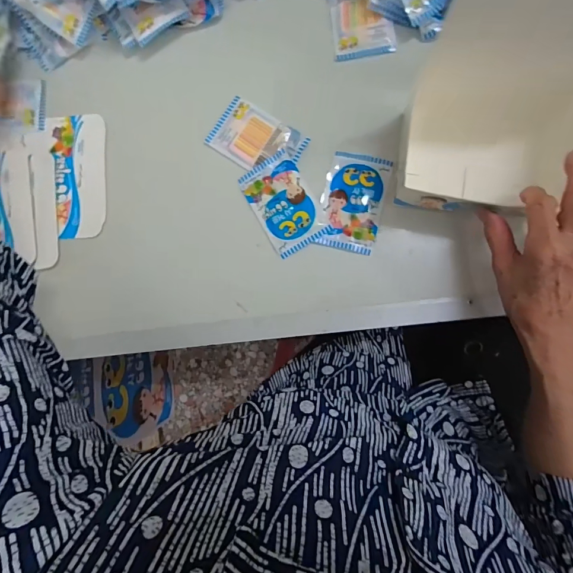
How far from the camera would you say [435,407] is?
432mm

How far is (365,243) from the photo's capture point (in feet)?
1.324

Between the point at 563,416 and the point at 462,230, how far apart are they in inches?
7.65

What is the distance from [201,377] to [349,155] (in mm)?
832

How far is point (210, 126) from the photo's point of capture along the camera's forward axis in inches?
17.21

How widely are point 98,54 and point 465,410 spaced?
603 mm

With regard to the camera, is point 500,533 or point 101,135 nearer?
point 500,533

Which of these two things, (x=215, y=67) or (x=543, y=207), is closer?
(x=543, y=207)

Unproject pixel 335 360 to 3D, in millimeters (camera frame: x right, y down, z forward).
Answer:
(61, 93, 468)

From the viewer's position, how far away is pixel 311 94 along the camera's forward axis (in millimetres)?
421

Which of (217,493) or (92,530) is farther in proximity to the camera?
(217,493)

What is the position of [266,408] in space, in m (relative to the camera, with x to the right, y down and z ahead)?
(-0.018, 0.110, 0.339)

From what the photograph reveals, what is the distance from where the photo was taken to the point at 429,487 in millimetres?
283

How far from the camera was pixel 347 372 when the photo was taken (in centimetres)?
44.7

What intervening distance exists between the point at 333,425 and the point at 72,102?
1.542 feet

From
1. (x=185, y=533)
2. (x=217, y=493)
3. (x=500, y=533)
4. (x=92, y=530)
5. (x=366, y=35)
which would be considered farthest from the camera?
(x=366, y=35)

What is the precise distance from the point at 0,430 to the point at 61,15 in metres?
0.446

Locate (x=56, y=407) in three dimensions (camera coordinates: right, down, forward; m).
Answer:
(-0.154, 0.081, 0.251)

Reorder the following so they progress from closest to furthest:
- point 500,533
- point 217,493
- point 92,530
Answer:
point 92,530, point 217,493, point 500,533

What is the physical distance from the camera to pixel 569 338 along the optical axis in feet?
1.021

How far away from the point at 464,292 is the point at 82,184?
17.78 inches

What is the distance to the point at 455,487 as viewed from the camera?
0.966 feet

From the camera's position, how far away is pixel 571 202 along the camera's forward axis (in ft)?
0.971
